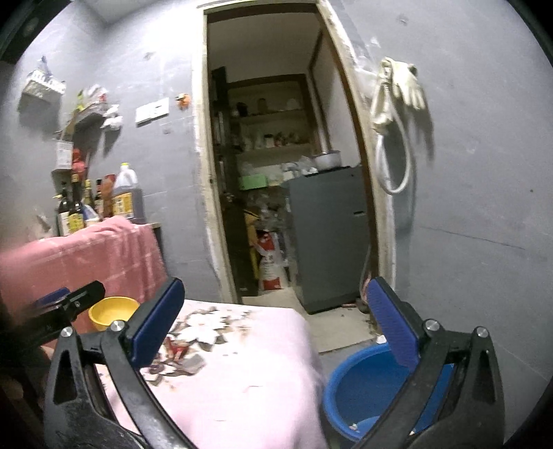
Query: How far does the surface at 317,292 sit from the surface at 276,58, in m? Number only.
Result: 2.053
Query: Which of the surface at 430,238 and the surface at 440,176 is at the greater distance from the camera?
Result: surface at 430,238
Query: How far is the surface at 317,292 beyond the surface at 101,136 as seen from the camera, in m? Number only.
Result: 0.479
